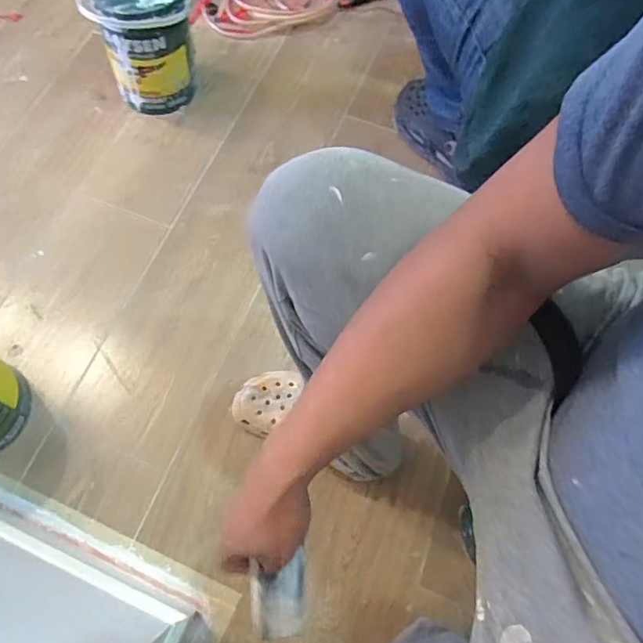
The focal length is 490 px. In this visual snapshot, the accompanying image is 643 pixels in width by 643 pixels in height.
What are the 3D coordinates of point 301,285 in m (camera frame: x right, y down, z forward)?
(-0.019, -0.027, 0.397)

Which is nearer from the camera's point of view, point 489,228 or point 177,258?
point 489,228

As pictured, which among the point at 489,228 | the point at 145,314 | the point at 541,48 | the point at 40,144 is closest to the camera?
the point at 489,228

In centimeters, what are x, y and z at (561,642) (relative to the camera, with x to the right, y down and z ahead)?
(15.0, 20.5, 31.8)

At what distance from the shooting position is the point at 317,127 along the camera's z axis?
1045 mm

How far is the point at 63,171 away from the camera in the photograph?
94.0cm

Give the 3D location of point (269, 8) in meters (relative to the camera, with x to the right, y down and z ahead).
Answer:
(-0.127, -0.701, 1.167)

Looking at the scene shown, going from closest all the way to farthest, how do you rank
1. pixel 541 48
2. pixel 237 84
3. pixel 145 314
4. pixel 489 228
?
pixel 489 228
pixel 541 48
pixel 145 314
pixel 237 84

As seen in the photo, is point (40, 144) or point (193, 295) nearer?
point (193, 295)

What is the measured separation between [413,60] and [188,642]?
1168 millimetres

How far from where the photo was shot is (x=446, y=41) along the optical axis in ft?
2.306

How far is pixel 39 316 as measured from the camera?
802mm

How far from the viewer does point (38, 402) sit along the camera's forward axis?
29.19 inches

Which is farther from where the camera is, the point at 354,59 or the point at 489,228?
the point at 354,59

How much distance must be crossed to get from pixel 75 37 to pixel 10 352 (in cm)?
70.7

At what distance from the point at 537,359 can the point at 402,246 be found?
136mm

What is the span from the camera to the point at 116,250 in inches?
34.95

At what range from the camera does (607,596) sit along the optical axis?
32.4cm

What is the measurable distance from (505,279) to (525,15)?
1.352ft

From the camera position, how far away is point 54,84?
1018 mm

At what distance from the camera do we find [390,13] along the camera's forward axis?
1171 mm

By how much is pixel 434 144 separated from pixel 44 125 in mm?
789

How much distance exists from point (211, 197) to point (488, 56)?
51.0cm
